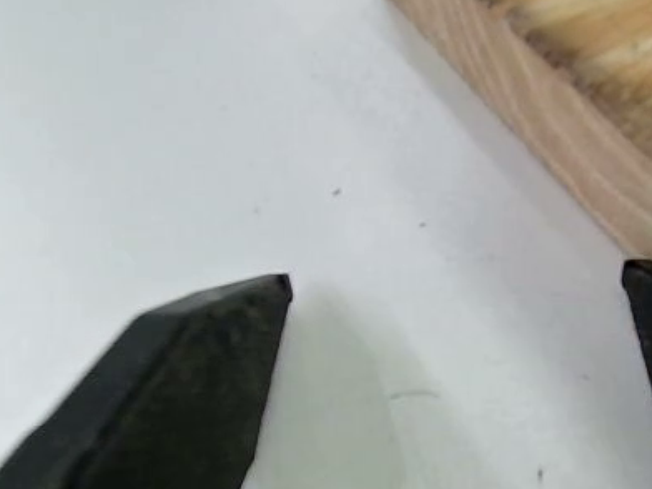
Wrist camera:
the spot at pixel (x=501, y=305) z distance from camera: 9.6 cm.
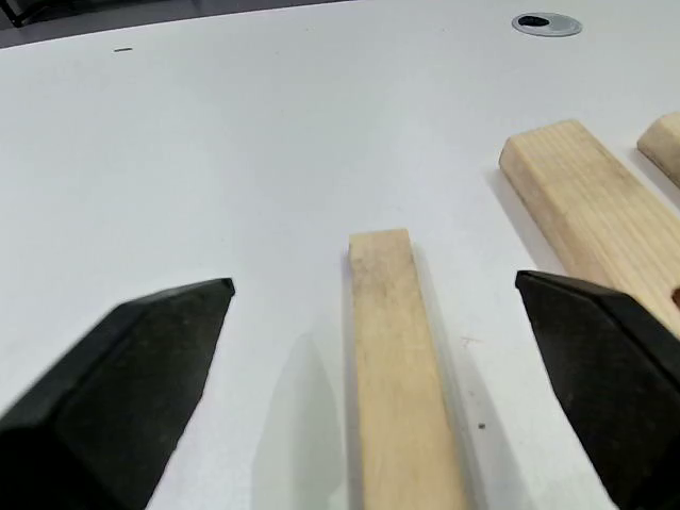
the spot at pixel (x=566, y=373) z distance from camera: 7.3 cm.
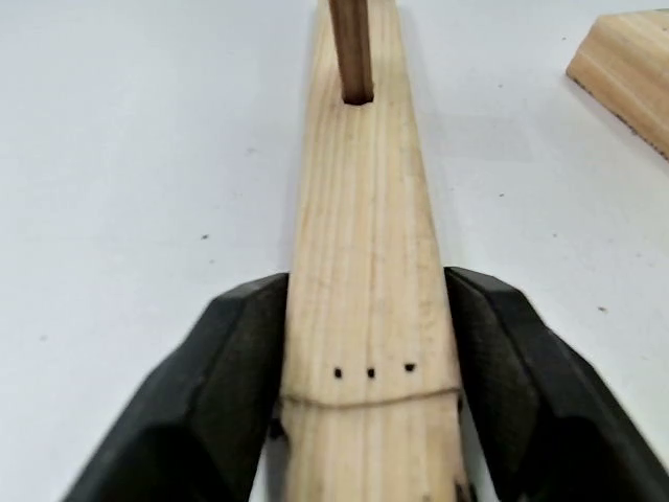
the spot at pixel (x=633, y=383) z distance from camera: 9.2 cm.
